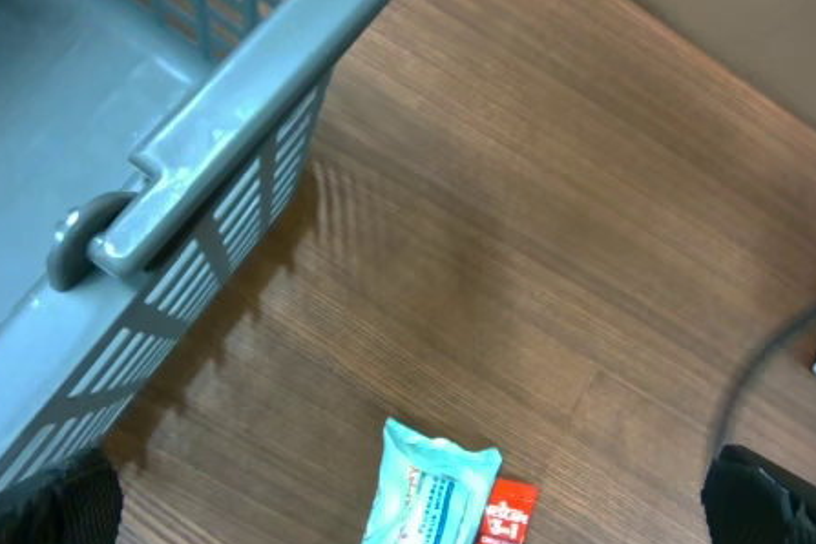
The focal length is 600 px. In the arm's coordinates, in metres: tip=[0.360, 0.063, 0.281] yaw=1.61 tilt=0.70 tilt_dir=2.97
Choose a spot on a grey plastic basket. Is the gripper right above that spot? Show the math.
Grey plastic basket: pixel (46, 59)
Spot straight below the gripper: (330, 425)
Gap right in the picture: about -0.189 m
Gap up in the picture: about 0.222 m
Picture right, in the arm's axes = (cos(yaw), sin(yaw)) = (cos(1.61), sin(1.61)) = (-0.039, 0.999)
Picture up, in the arm's axes = (-sin(yaw), cos(yaw)) = (-0.999, -0.039)
Move = gap right * picture right + gap up * picture up = -0.189 * (-0.039, 0.999) + 0.222 * (-0.999, -0.039) = (-0.214, -0.197) m
New position = tip + move = (0.360, 0.063) + (-0.214, -0.197) = (0.146, -0.134) m
Length of the move = sqrt((-0.214)^2 + (-0.197)^2) = 0.291 m
Lined up (within 0.02 m)? 0.291 >= 0.02, so no
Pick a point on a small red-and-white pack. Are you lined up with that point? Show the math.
Small red-and-white pack: pixel (513, 495)
Spot straight below the gripper: (330, 425)
Gap right in the picture: about 0.119 m
Gap up in the picture: about -0.044 m
Picture right, in the arm's axes = (cos(yaw), sin(yaw)) = (cos(1.61), sin(1.61)) = (-0.039, 0.999)
Picture up, in the arm's axes = (-sin(yaw), cos(yaw)) = (-0.999, -0.039)
Move = gap right * picture right + gap up * picture up = 0.119 * (-0.039, 0.999) + (-0.044) * (-0.999, -0.039) = (0.039, 0.121) m
New position = tip + move = (0.360, 0.063) + (0.039, 0.121) = (0.399, 0.184) m
Length of the move = sqrt(0.039^2 + 0.121^2) = 0.127 m
Lined up (within 0.02 m)? 0.127 >= 0.02, so no
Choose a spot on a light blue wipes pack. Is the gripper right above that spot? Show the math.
Light blue wipes pack: pixel (437, 477)
Spot straight below the gripper: (330, 425)
Gap right in the picture: about 0.066 m
Gap up in the picture: about -0.031 m
Picture right, in the arm's axes = (cos(yaw), sin(yaw)) = (cos(1.61), sin(1.61)) = (-0.039, 0.999)
Picture up, in the arm's axes = (-sin(yaw), cos(yaw)) = (-0.999, -0.039)
Move = gap right * picture right + gap up * picture up = 0.066 * (-0.039, 0.999) + (-0.031) * (-0.999, -0.039) = (0.028, 0.067) m
New position = tip + move = (0.360, 0.063) + (0.028, 0.067) = (0.388, 0.130) m
Length of the move = sqrt(0.028^2 + 0.067^2) = 0.073 m
Lined up (within 0.02 m)? 0.073 >= 0.02, so no
